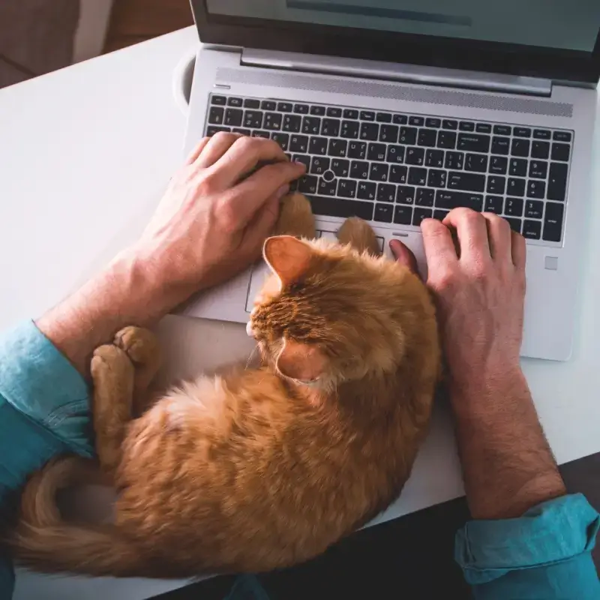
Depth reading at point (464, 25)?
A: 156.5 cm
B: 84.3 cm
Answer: B
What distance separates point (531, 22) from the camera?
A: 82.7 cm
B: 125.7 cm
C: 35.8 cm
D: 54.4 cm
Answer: A
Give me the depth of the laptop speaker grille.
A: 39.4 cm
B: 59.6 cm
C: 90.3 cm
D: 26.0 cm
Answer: C
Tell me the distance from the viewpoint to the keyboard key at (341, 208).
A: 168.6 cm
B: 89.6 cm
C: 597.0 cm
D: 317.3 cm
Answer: B
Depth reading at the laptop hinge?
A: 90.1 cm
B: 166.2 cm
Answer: A
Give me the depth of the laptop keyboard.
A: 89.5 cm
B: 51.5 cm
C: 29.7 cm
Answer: A
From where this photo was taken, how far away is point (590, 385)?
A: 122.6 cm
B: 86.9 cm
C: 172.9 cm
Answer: B
